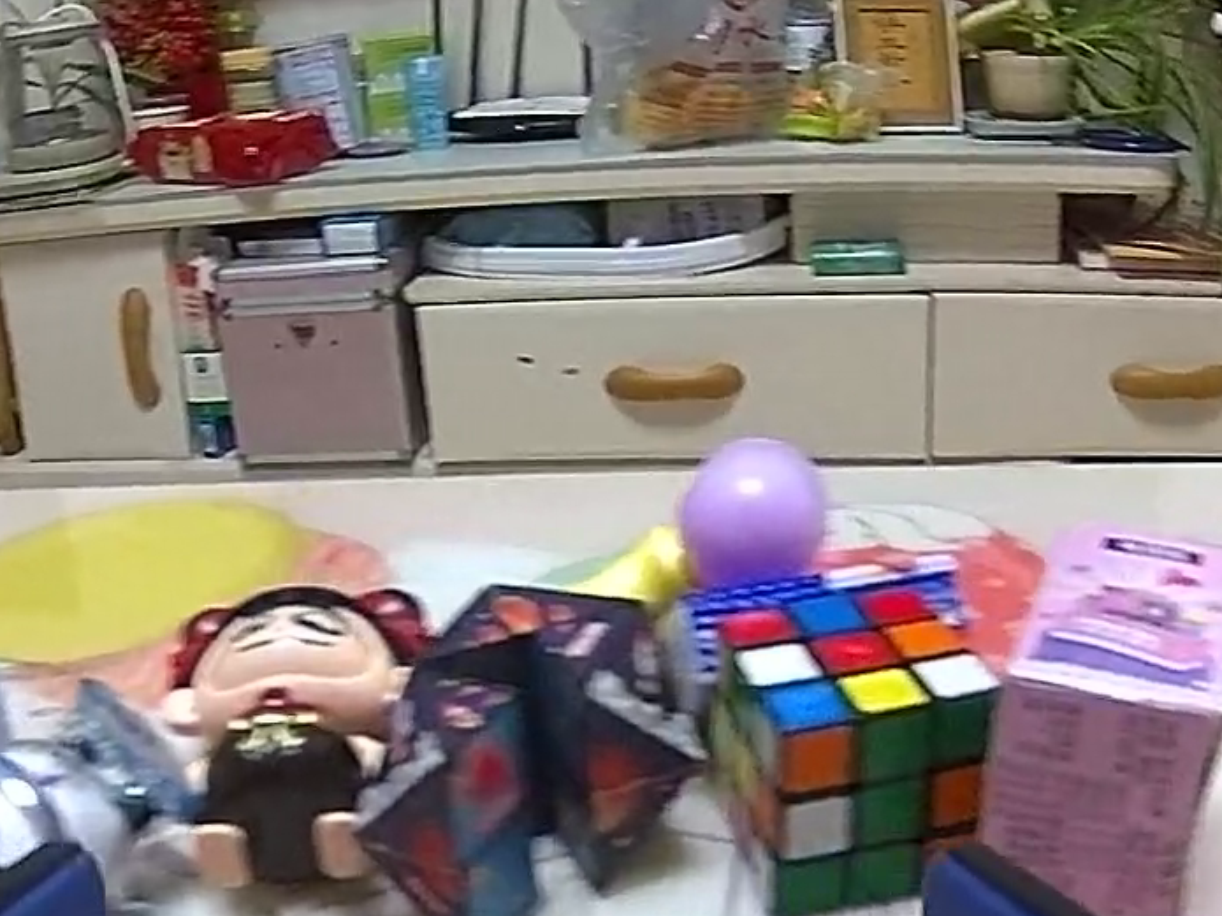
compared to the purple ball near (756, 503), the pink box near (1119, 686) is more to the right in this shot.
Pushing the purple ball near (756, 503) to the pink box near (1119, 686) moves it, in depth from the camera, closer
The vertical direction in the picture that takes the pink box near (1119, 686) to the purple ball near (756, 503) is up.
Horizontal move in the image needed to bring the pink box near (1119, 686) to the cube near (855, 702): left.
Along the image's vertical axis, the purple ball near (756, 503) is displaced from the cube near (855, 702) in this direction: up.
